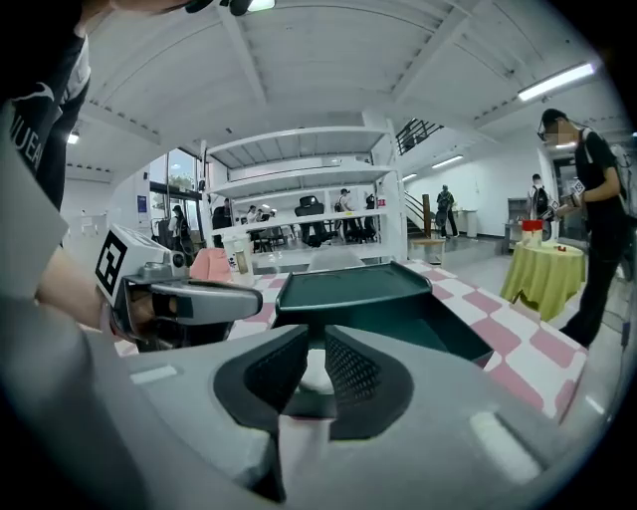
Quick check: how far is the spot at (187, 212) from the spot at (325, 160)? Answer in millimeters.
6205
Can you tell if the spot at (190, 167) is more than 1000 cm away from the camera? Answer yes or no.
no
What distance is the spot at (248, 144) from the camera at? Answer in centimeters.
125.7
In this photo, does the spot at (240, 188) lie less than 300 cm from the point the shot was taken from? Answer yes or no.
yes
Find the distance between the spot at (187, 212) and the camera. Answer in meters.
4.426
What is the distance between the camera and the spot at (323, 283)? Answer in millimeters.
285
